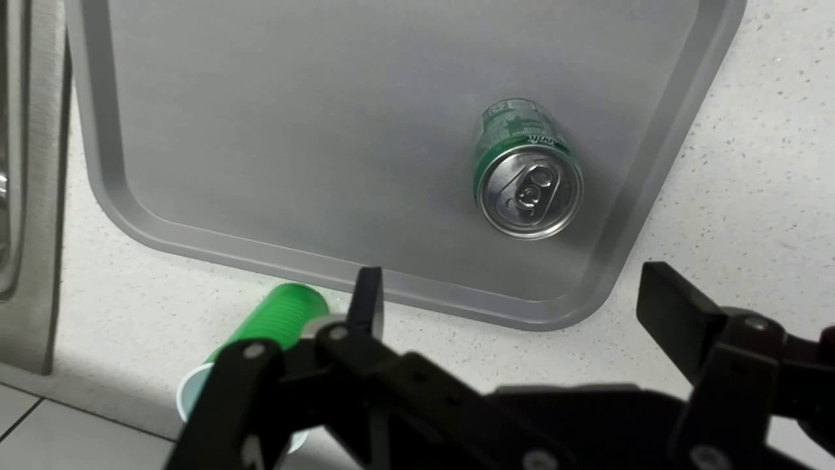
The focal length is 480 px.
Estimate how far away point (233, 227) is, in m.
0.389
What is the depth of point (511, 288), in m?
0.390
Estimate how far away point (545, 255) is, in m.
0.373
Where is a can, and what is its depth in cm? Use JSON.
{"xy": [529, 177], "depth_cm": 23.8}
